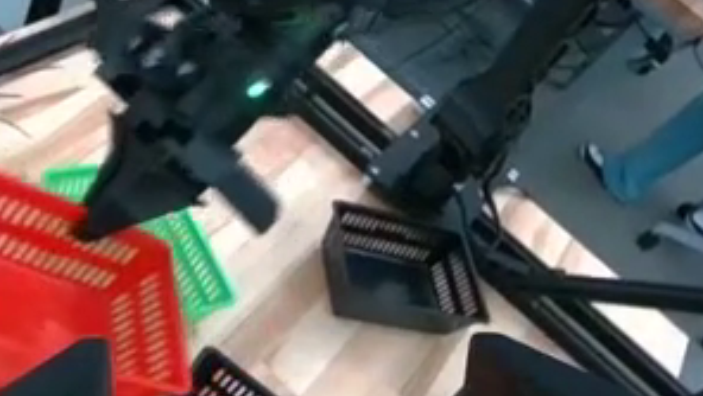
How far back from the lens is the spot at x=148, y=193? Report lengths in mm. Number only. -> 433
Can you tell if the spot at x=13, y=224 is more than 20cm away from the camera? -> Yes.
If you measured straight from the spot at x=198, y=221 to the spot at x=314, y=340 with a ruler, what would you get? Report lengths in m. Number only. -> 0.154
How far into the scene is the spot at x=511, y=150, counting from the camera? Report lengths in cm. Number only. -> 84.3
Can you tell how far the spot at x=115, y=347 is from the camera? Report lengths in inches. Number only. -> 18.3
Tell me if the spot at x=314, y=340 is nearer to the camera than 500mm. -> No.
